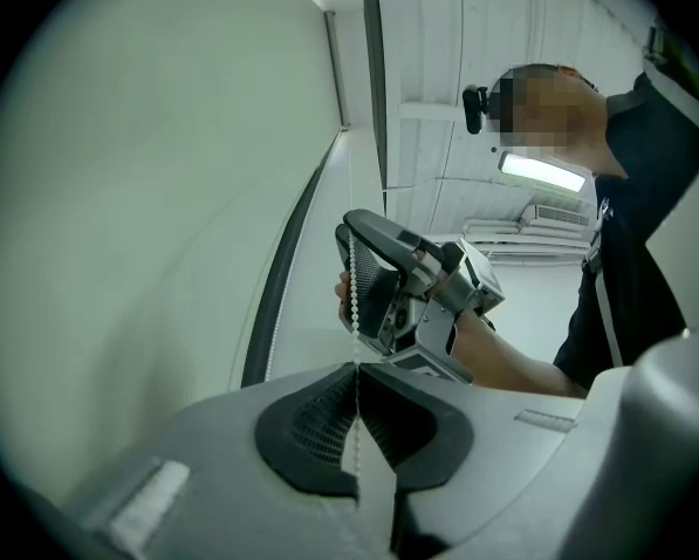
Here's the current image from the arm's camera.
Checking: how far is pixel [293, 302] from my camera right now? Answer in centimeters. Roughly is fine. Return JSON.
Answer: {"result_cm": 36}
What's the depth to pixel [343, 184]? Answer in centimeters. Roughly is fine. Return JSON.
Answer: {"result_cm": 56}
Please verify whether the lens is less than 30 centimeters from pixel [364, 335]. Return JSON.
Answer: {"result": true}
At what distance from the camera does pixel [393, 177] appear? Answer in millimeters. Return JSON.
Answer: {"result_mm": 1336}
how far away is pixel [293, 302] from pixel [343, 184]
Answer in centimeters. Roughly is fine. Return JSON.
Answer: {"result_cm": 44}
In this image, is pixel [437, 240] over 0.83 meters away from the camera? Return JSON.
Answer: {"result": true}
